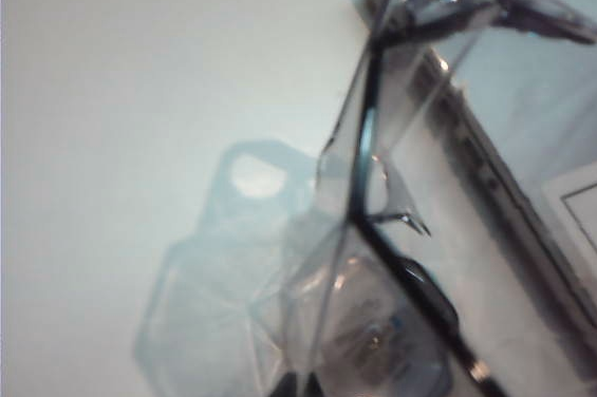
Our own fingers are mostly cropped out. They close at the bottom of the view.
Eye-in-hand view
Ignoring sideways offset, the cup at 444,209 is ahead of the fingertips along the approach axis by 3.9 in.
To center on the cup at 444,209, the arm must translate right.
